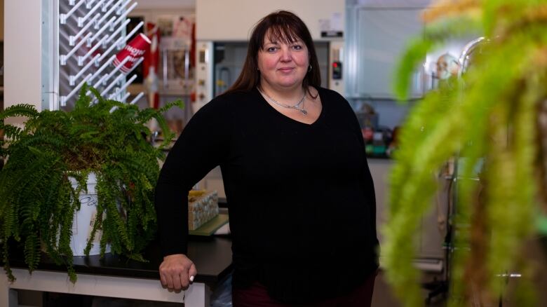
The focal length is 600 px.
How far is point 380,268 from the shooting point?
4.69m

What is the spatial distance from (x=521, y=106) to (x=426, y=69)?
4.78m

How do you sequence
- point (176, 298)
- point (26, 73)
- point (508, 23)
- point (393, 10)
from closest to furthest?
point (508, 23), point (176, 298), point (26, 73), point (393, 10)

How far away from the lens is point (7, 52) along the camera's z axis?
207 cm

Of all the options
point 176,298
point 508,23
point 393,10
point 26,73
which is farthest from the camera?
point 393,10

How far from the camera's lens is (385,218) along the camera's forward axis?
582 millimetres

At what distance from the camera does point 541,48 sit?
0.51 meters

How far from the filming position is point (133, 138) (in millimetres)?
1915

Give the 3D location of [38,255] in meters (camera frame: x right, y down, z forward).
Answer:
(-0.68, 0.29, 1.72)

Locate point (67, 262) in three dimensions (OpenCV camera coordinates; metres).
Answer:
(-0.60, 0.32, 1.75)

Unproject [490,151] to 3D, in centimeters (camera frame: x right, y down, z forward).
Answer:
(20, 0, 55)

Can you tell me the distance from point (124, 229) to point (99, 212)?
0.29ft

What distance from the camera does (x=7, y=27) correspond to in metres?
2.07

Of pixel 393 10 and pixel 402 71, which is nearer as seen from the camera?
pixel 402 71

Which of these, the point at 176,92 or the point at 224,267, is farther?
the point at 176,92

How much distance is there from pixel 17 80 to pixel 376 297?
109 inches

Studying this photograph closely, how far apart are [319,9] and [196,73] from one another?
1.14m

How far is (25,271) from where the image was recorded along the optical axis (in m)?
1.80

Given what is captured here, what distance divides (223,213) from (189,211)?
0.49 m

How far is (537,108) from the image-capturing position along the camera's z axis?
544mm

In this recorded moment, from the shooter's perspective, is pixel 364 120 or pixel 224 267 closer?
pixel 224 267

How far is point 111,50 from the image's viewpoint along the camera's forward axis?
2539 millimetres

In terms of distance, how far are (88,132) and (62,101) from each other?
45cm
